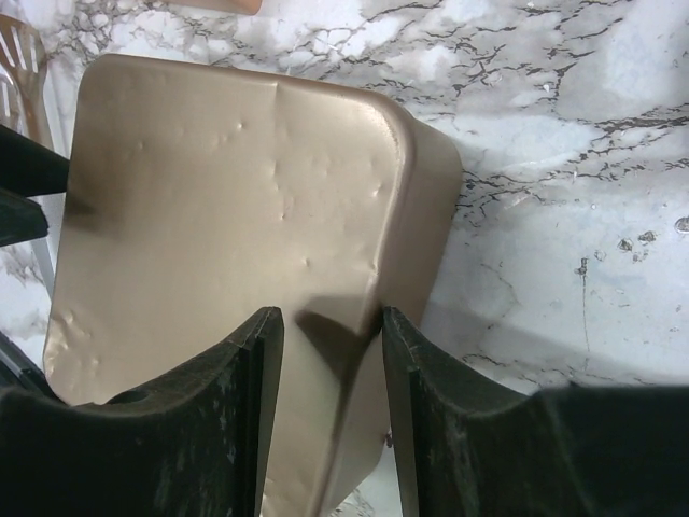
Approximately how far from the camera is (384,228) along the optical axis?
13.6 centimetres

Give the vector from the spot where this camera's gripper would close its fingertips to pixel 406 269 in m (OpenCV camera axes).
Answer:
(0.027, -0.016, 0.006)

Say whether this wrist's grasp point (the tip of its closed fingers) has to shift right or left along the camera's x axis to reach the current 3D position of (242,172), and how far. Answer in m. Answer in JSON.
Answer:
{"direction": "left", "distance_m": 0.034}

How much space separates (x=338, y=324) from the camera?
144 millimetres

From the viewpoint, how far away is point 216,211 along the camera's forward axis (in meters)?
0.17

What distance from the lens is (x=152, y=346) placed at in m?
0.19

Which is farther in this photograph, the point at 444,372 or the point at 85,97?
the point at 85,97

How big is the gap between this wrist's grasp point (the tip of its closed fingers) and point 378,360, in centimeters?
2.6

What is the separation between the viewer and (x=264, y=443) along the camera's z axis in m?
0.12

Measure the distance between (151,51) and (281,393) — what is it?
0.28 meters

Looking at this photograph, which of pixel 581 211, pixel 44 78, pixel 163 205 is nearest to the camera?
pixel 581 211

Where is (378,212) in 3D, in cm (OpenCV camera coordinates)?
(1.0, -1.6, 13.6)

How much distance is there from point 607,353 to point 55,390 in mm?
270

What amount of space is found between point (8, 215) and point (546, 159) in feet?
0.73

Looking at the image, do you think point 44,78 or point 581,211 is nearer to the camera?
point 581,211

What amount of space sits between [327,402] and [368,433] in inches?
1.62

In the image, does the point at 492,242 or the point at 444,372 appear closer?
the point at 444,372

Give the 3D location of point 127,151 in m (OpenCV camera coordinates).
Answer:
(-0.102, -0.051, 0.195)

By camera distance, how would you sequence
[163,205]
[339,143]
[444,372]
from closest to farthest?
[444,372]
[339,143]
[163,205]

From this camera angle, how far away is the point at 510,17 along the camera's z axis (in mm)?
174

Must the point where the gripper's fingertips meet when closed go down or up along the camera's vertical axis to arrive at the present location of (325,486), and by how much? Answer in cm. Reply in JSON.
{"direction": "down", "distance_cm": 6.3}

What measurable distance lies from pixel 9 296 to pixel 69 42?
0.923ft

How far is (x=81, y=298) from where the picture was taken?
0.22 m

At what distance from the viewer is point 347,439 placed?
0.16m

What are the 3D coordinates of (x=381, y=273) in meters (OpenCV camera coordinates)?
(0.011, 0.004, 0.138)

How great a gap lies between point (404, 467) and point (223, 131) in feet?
0.45

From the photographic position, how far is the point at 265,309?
13.7cm
